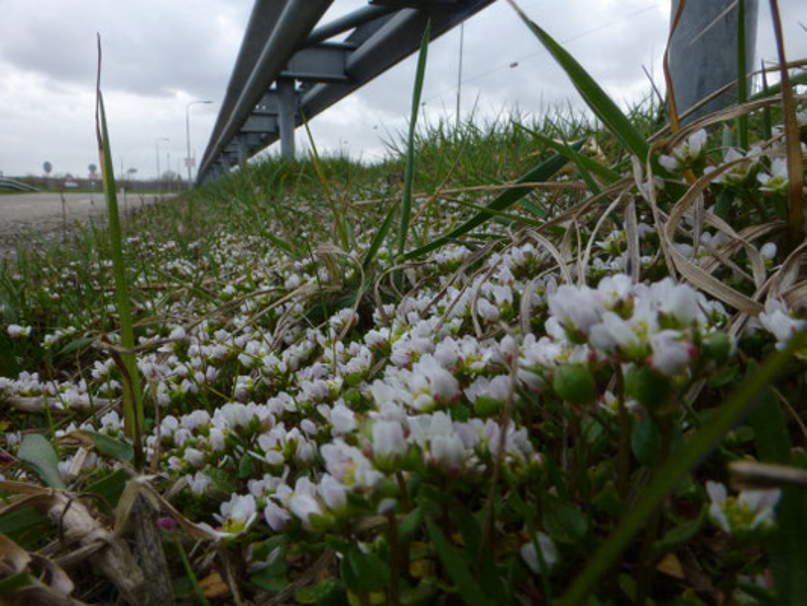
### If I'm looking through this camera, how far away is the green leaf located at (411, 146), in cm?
41.7 cm.

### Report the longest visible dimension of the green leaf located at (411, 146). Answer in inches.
5.1 in.

